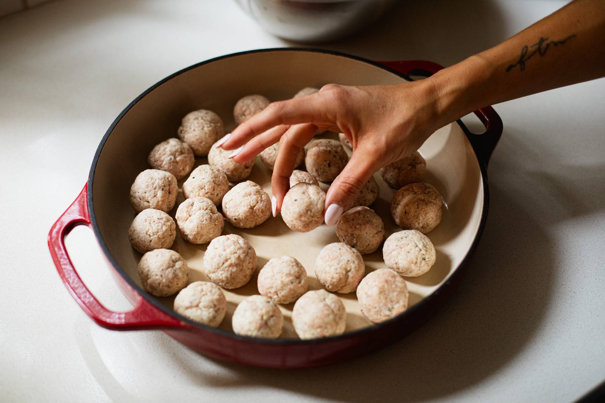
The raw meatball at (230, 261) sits 49.1 cm from the camera.
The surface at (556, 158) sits 59.9 cm from the camera.
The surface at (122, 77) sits 65.6 cm from the camera.
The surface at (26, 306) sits 49.8 cm from the camera.
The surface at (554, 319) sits 49.3 cm from the camera.
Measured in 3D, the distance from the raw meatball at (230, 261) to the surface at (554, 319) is 23.7 cm.
